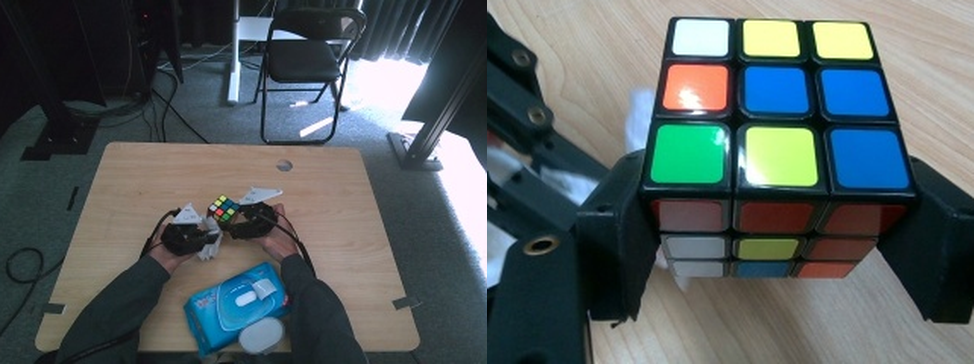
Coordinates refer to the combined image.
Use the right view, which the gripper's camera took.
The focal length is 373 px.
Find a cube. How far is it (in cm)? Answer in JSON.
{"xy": [775, 111], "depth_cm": 7.4}
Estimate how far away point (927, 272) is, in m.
0.066
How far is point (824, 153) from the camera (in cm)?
6.9
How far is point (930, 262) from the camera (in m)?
0.065
